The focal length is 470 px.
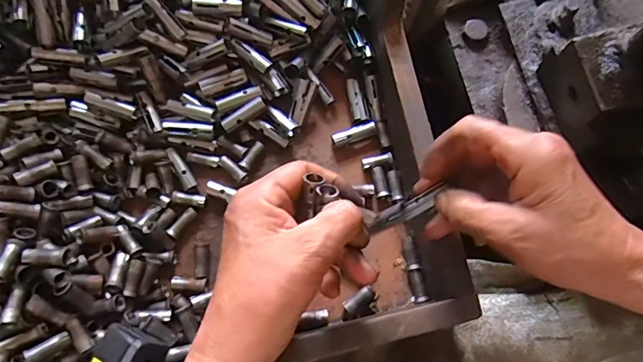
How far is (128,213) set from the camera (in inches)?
14.17

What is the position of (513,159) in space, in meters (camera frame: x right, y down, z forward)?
(0.101, -0.011, 0.242)

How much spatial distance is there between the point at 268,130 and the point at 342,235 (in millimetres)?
155

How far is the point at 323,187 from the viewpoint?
0.271 metres

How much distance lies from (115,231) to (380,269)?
0.636ft

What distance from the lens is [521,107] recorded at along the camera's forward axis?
350mm

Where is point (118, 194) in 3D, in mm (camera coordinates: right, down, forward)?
(-149, 10, 357)

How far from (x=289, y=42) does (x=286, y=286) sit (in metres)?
0.222

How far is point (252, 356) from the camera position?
233 mm

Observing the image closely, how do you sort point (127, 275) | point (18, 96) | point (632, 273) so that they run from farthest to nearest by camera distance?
1. point (18, 96)
2. point (127, 275)
3. point (632, 273)

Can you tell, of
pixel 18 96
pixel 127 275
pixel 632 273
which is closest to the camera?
pixel 632 273

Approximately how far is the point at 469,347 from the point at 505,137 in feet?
0.578

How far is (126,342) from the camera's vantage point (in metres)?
0.245

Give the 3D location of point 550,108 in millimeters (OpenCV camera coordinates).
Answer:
(168, -53, 336)

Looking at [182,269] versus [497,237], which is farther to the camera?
[182,269]

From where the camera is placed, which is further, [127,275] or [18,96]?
[18,96]

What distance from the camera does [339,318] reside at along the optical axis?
0.349 metres

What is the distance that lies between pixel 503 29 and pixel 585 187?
0.599ft

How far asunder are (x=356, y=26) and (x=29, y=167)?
258 millimetres

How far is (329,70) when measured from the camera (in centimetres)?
39.7

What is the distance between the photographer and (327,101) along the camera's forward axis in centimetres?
38.6

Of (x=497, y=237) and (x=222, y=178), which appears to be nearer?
(x=497, y=237)

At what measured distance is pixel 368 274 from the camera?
10.80 inches
